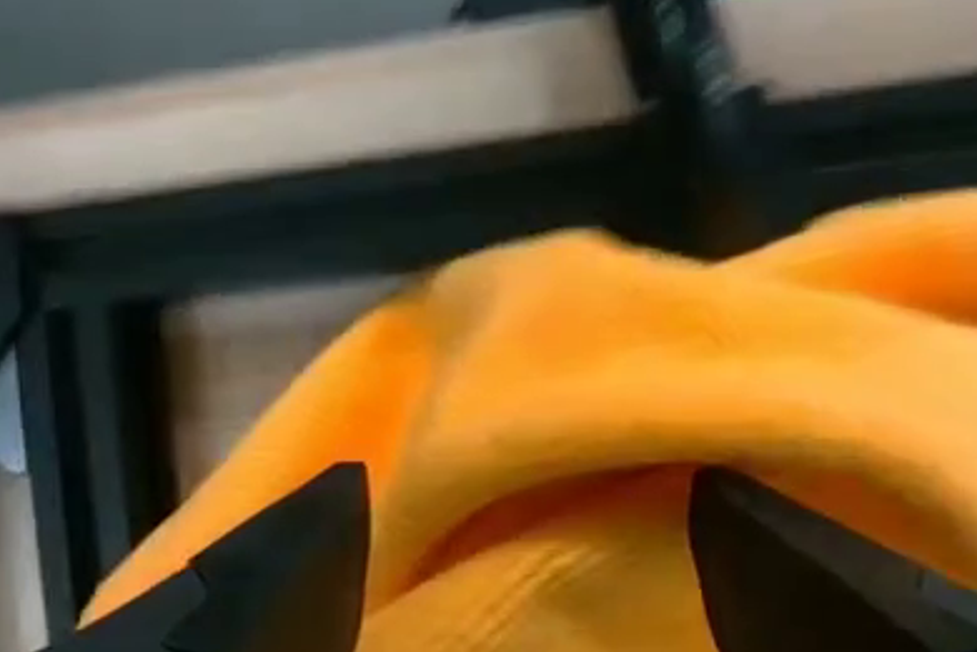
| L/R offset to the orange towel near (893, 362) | 1.7 in right |
